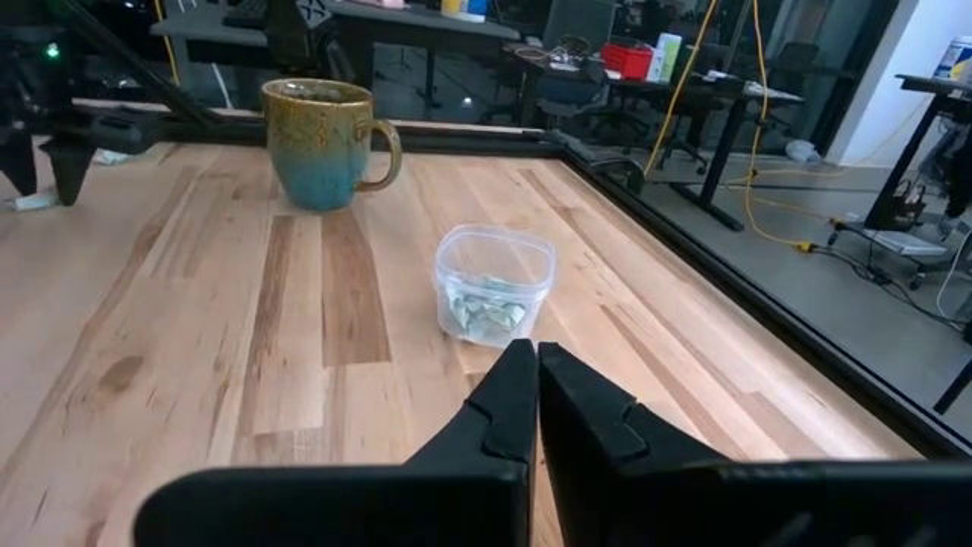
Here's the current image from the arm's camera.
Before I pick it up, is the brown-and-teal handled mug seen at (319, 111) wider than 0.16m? Nope
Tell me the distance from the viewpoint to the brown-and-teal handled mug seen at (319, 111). 0.431m
